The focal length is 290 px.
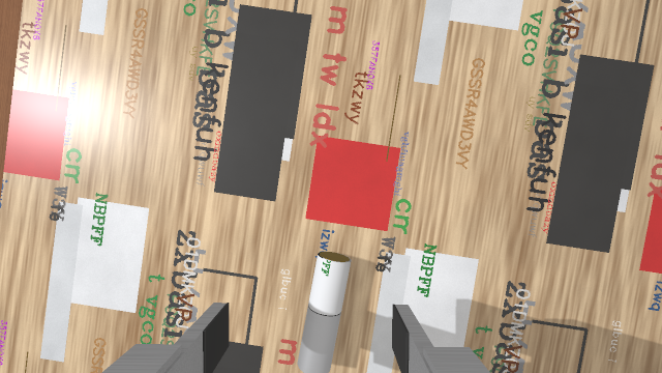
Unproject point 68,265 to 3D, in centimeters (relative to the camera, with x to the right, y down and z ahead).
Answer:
(-17.4, 5.2, 19.5)

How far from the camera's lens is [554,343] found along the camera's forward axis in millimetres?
192

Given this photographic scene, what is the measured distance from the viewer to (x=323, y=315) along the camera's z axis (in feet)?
0.56

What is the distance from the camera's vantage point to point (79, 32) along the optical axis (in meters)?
0.19

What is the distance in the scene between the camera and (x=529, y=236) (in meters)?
0.19

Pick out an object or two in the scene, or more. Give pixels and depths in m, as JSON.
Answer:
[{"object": "battery", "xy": [324, 312], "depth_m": 0.172}]

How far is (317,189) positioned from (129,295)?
143 mm

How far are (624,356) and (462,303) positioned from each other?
4.35 inches

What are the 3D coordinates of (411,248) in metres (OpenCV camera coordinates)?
(0.052, 0.040, 0.191)

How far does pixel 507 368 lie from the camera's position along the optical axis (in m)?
0.19

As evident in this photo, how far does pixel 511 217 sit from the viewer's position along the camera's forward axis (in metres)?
0.19

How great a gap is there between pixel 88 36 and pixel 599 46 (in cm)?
32.5

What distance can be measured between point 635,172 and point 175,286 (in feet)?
1.00

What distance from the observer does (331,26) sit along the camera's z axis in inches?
7.37

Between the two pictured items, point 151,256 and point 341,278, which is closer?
point 341,278

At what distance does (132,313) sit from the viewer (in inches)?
7.70
